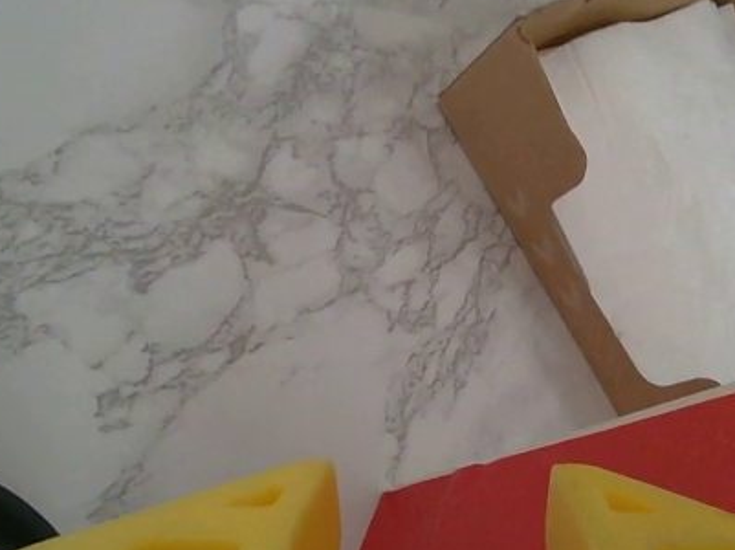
From where the picture was taken, point (728, 226) is about 32 cm away.
In this image, the depth of point (165, 178) is roughly 24 cm.
The distance between the lens and point (416, 241) is 27 cm.
From the camera's viewpoint, the closer of point (506, 516) and point (438, 162) is point (506, 516).
Point (728, 226) and point (506, 516) sit about 21 cm from each other.
